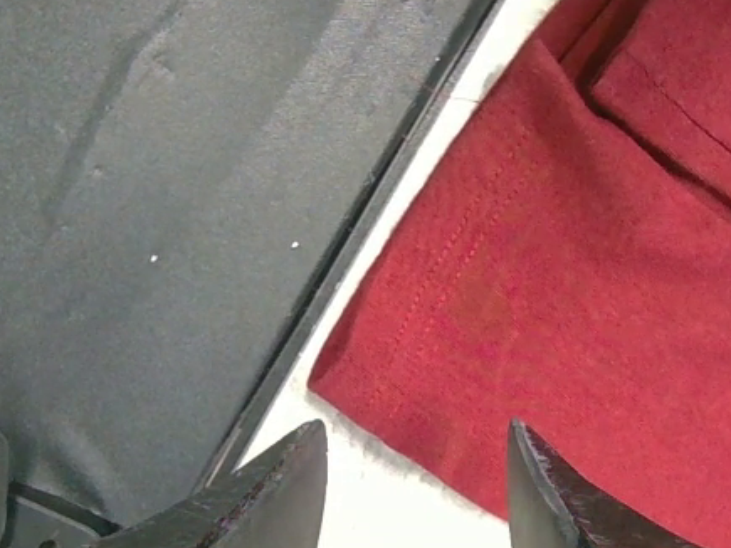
What's the z-distance of the cloth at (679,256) from the camera, in centimeters? No need to be exact. Leave out the unit.
20
How far to the left or right of where the gripper is pointing is the cloth, in centimeters? No need to be exact. Leave out the unit. Count right as positive.
8
